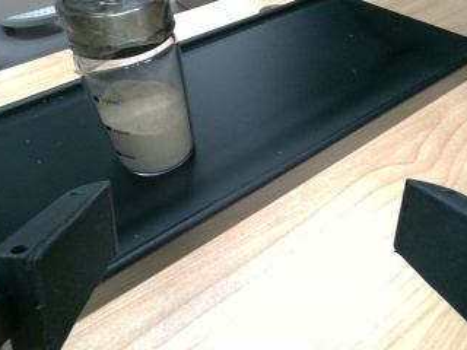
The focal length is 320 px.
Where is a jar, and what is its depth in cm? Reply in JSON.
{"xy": [124, 47], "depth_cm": 14.8}
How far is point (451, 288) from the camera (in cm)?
7.7
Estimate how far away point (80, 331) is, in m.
0.165
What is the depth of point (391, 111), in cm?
26.8
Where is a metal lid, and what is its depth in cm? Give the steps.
Position in the image: (110, 25)
Edge pixels: (64, 29), (172, 29)
Span in pixels = 172 − 64 = 108 px
Actual span ≈ 5.1 cm
Depth = focal length × actual span / span in pixels = 320 × 5.1 / 108 = 15.1 cm
